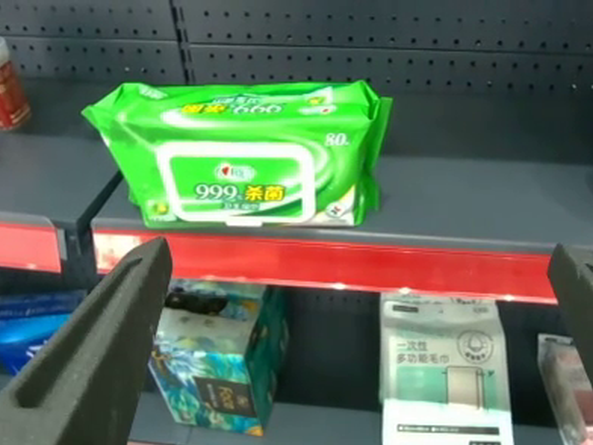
(1) Output the position of the green wipes pack relative to the camera: x, y, z in millimeters, axes x right, y down, z forward.
Solution: (-59, -86, 348)
